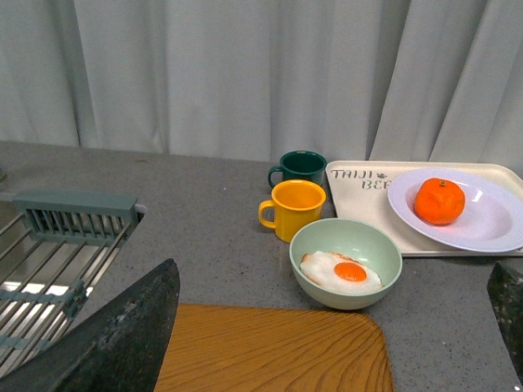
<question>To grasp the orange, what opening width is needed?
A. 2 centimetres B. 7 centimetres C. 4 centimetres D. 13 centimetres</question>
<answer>B</answer>
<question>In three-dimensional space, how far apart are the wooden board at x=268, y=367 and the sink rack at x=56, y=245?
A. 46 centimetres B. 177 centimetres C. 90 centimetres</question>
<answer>A</answer>
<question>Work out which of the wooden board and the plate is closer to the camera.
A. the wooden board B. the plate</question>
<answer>A</answer>
